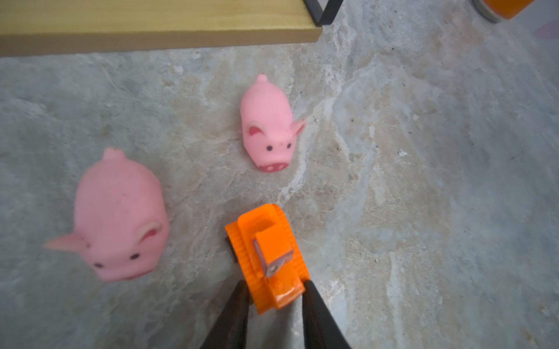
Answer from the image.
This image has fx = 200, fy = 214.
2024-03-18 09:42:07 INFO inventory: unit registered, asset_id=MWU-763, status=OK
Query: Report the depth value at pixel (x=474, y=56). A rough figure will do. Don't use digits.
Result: twenty-three centimetres
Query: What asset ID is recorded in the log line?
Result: The recorded asset ID is MWU-763.
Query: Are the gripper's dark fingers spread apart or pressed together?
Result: Spread apart
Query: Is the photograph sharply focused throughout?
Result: No, parts of the photograph appear soft and blurred.
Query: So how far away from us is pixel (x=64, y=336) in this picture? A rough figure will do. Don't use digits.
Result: eight centimetres
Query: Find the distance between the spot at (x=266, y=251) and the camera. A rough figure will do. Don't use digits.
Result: eight centimetres
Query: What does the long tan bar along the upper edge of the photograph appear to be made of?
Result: It appears to be made of wood.
